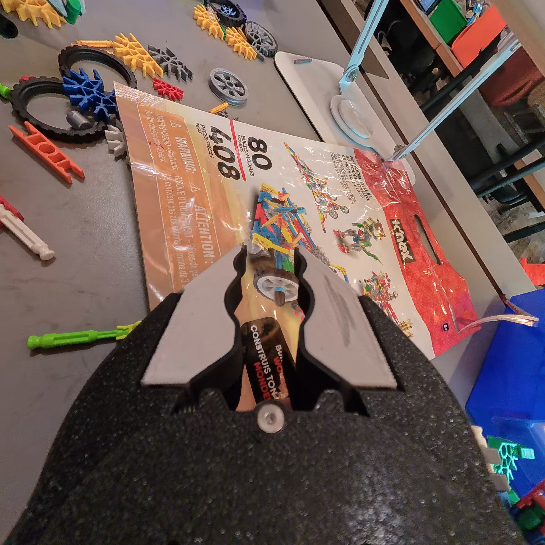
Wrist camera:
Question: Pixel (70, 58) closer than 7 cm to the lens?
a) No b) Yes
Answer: a

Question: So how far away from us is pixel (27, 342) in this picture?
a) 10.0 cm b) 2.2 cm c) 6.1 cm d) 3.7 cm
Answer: a

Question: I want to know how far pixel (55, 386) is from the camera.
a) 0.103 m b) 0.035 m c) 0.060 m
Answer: a

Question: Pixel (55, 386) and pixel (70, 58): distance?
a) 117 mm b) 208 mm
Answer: b

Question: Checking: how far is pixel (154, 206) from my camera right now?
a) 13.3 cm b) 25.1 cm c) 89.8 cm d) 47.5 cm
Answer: a

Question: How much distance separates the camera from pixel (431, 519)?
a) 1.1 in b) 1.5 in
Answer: b

